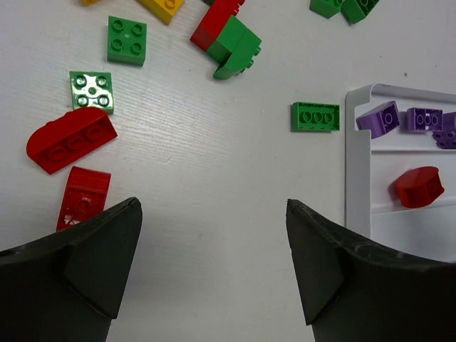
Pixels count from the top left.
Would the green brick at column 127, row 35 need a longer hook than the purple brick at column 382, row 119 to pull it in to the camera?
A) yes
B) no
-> B
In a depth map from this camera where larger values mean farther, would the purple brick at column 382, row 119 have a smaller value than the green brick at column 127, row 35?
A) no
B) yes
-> A
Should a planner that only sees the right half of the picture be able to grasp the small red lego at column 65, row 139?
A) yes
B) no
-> B
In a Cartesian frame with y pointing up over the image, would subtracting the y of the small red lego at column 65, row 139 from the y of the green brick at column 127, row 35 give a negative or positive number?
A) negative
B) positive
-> B
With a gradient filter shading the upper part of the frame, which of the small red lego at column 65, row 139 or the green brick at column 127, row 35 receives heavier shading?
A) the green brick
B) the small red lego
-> A
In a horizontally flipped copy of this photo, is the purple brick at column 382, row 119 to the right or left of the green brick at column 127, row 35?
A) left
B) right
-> A
